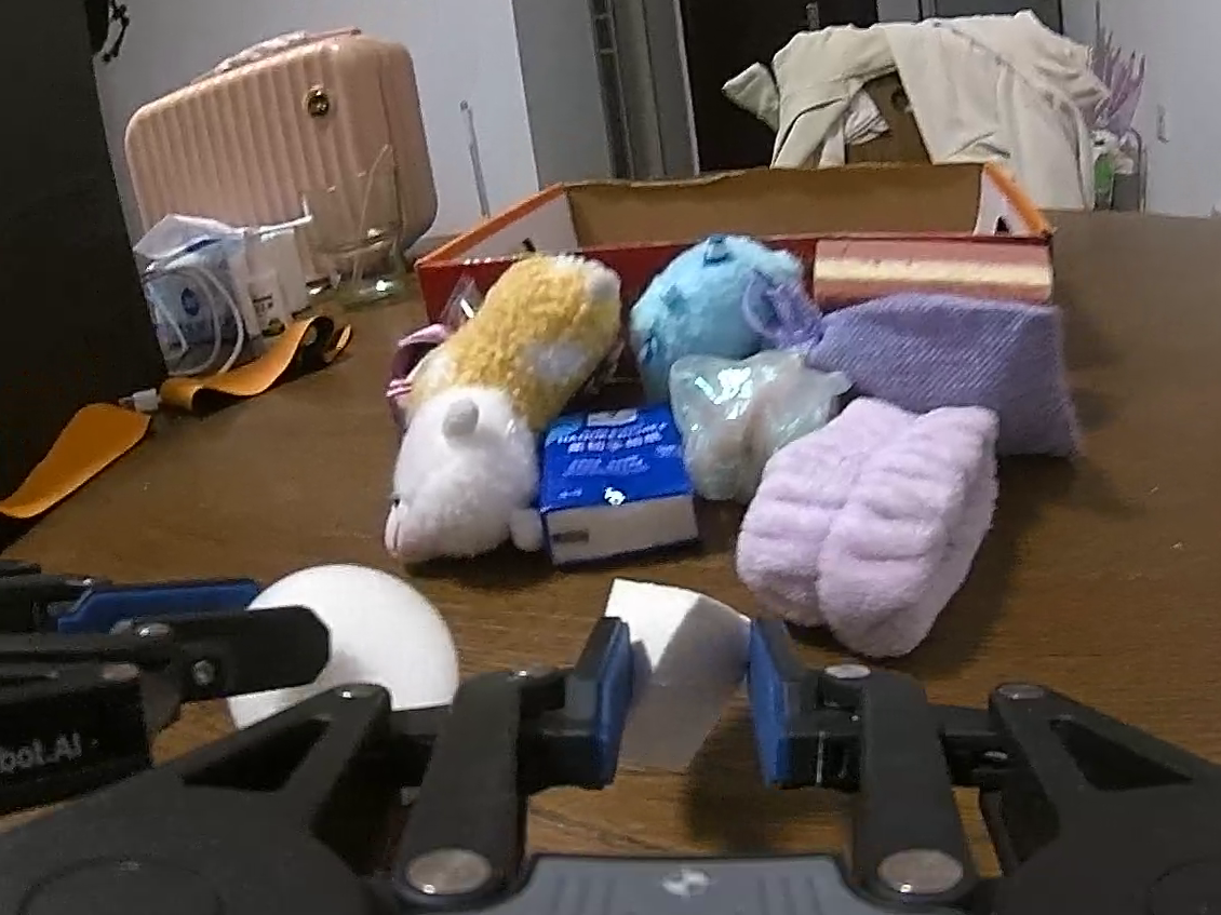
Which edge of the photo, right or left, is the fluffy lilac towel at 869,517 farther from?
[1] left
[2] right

[1] left

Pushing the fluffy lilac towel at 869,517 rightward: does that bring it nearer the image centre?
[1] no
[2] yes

[1] no

